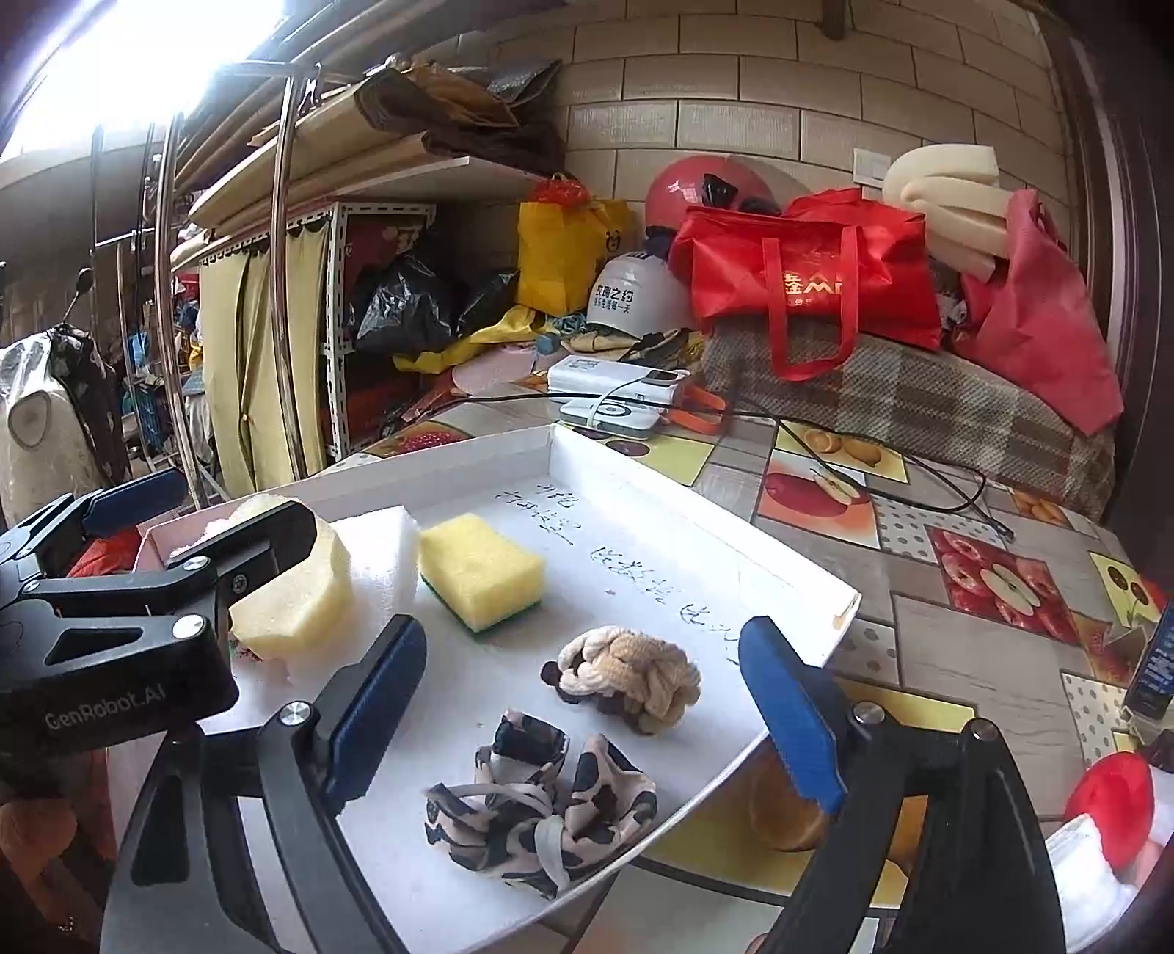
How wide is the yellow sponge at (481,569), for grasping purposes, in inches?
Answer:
1.7 in.
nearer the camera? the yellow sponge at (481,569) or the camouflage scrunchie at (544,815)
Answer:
The camouflage scrunchie.
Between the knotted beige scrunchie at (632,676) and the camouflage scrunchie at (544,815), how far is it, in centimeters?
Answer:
5.6 cm.
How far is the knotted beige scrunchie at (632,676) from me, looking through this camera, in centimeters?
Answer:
14.0 cm.
